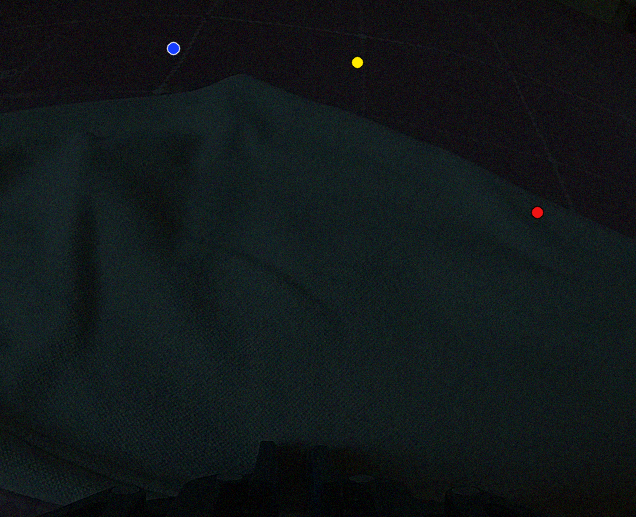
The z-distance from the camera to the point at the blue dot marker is 385 millimetres.
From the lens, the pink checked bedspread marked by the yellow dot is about 396 millimetres away.
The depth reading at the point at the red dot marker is 261 millimetres.
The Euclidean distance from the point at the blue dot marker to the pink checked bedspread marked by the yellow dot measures 162 millimetres.
